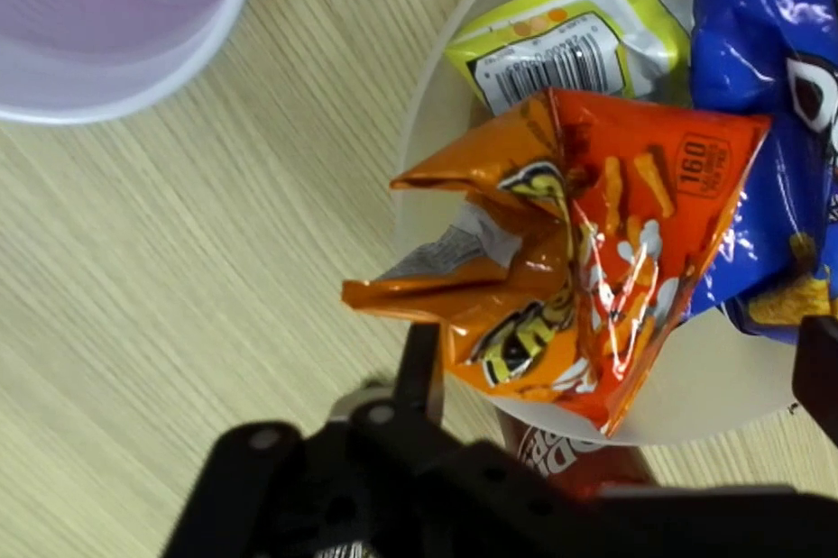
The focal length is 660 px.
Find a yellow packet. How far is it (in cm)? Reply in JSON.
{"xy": [592, 33], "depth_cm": 19.8}
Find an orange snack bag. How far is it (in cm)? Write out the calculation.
Location: (564, 266)
Endpoints: (474, 387), (609, 97)
Size in the image = √((609 - 474)² + (387 - 97)²) = 320 px
Real size ≈ 8.9 cm
Depth = focal length × real size / size in the image = 660 × 8.9 / 320 = 18.4 cm
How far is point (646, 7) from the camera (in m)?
0.20
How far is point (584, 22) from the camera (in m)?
0.20
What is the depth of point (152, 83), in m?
0.14
